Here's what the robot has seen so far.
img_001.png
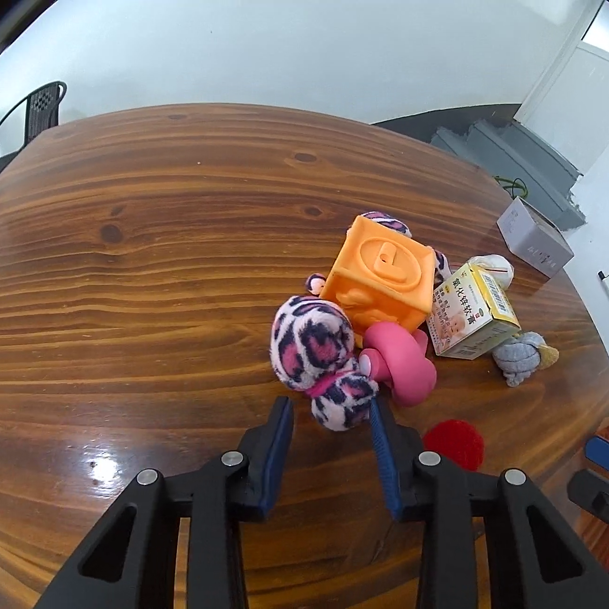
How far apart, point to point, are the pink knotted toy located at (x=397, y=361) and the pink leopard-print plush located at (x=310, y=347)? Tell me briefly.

3.8 cm or so.

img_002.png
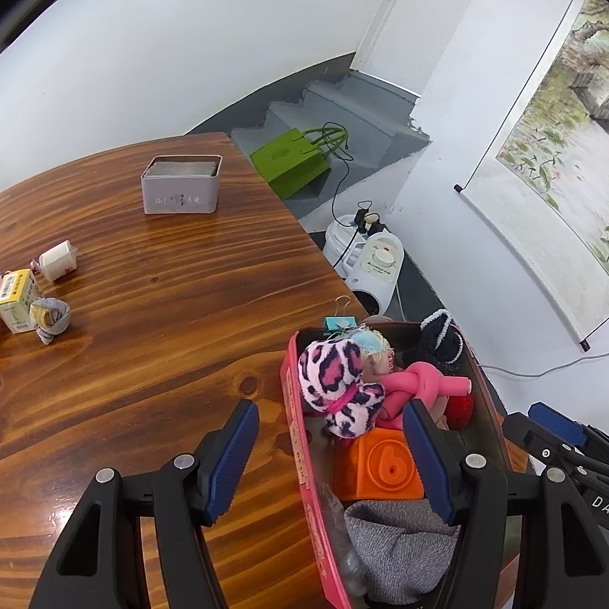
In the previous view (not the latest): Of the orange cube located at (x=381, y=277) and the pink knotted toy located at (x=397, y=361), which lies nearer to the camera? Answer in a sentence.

The pink knotted toy is closer.

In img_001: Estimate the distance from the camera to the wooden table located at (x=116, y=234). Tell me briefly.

17.0 cm or so.

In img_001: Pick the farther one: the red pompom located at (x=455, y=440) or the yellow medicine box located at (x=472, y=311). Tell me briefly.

Probably the yellow medicine box.

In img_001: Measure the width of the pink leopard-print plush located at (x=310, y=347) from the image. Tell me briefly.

Approximately 3.8 cm.

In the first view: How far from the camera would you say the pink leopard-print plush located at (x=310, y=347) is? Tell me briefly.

Roughly 11.2 cm.

